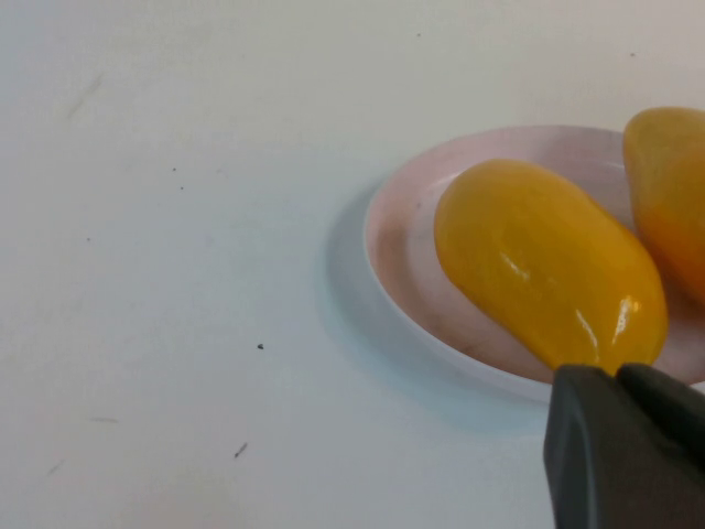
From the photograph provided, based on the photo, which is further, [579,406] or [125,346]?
[125,346]

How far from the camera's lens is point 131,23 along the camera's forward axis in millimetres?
572

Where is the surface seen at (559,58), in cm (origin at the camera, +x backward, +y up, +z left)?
(-47.1, 15.1, -14.8)

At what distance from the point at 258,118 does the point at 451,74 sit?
0.14 m

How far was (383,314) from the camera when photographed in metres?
0.30

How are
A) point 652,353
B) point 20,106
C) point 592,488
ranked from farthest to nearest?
point 20,106, point 652,353, point 592,488

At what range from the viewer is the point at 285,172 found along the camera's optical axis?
39.0cm

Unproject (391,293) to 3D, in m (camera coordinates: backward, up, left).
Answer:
(-0.304, -0.009, -0.020)

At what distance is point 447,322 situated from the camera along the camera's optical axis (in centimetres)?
29.4

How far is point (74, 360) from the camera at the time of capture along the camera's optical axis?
0.957 ft

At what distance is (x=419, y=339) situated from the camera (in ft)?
0.94

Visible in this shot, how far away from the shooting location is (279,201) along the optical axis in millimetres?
369

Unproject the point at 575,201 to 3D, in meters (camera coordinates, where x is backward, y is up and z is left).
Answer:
(-0.259, 0.028, -0.088)

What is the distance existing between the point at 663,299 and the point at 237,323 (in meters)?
0.17

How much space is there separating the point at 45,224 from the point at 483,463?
0.874 ft

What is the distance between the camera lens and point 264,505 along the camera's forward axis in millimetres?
236

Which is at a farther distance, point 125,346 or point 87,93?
point 87,93

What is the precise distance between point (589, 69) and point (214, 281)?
300 millimetres

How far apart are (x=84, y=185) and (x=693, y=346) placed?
33.0cm

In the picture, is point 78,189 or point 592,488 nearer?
point 592,488

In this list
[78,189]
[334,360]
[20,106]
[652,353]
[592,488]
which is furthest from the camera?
[20,106]

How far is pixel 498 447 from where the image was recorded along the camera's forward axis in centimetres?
24.6

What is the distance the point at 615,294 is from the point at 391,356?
3.71 inches
